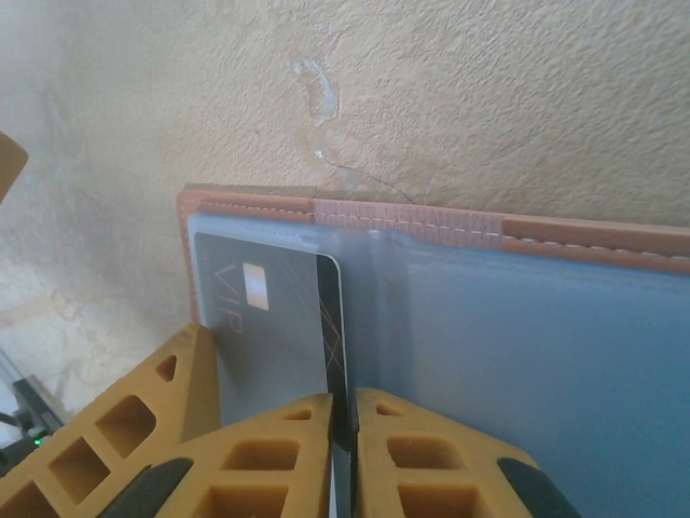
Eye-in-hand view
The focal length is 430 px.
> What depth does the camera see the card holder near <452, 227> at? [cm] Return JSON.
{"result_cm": 7.7}
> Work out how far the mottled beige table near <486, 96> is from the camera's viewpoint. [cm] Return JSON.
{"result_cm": 6.8}
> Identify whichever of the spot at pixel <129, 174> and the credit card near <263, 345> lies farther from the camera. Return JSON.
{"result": "spot at pixel <129, 174>"}
